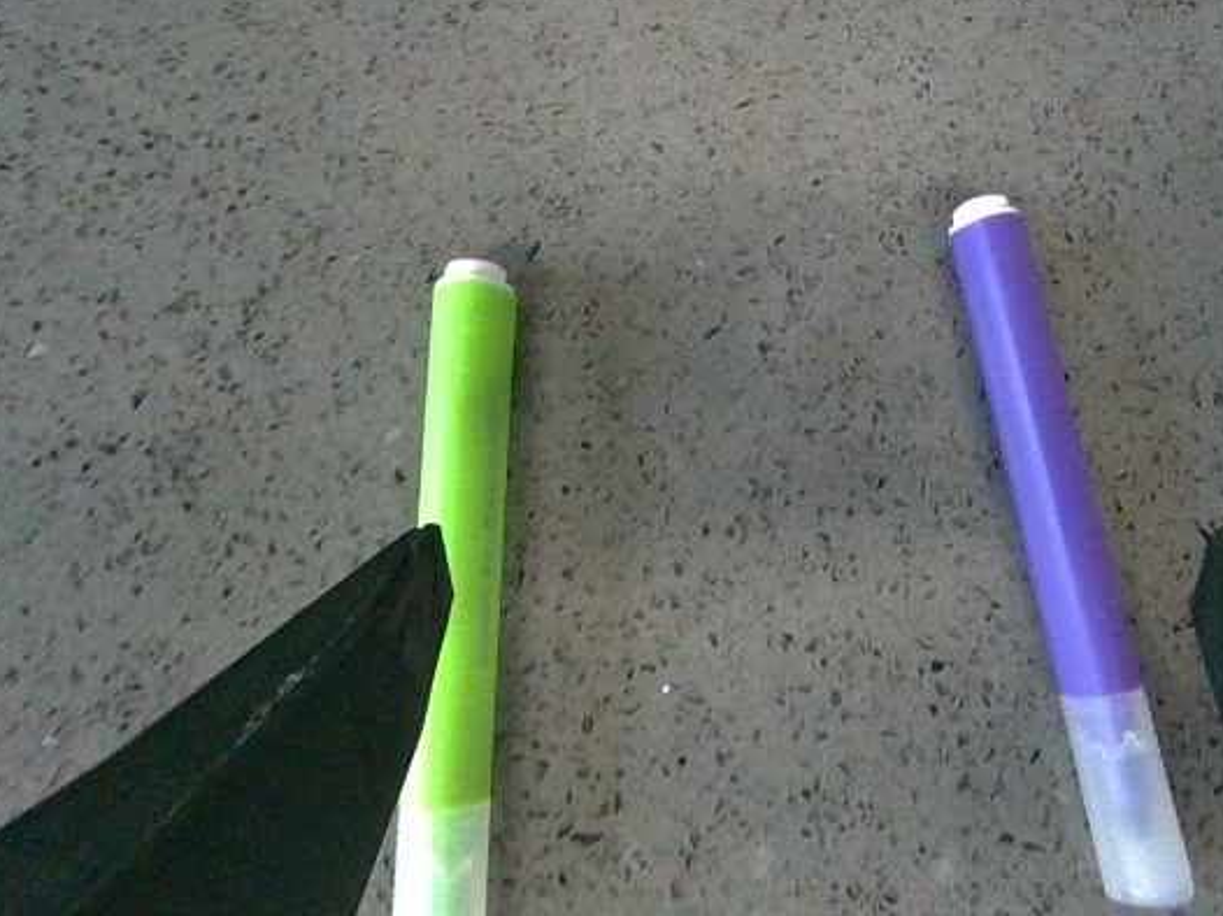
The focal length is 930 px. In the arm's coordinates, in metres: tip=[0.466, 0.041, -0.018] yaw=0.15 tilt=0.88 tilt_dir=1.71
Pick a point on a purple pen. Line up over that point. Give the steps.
Purple pen: at (1110, 724)
Going straight down, the gripper lands at: (763, 627)
Error right in the image ~ 0.058 m
Error up in the image ~ -0.015 m
Image right, in the arm's axes = (cos(yaw), sin(yaw)) = (cos(0.15), sin(0.15)) = (0.989, 0.149)
Image up, in the arm's axes = (-sin(yaw), cos(yaw)) = (-0.149, 0.989)
Move = error right * image right + error up * image up = 0.058 * (0.989, 0.149) + (-0.015) * (-0.149, 0.989) = (0.060, -0.006) m
Target = tip + move = (0.466, 0.041) + (0.060, -0.006) = (0.526, 0.035) m
Distance to move = sqrt(0.060**2 + (-0.006)**2) = 0.060 m
Lined up before the move (within 0.02 m)? 0.060 >= 0.02, so no
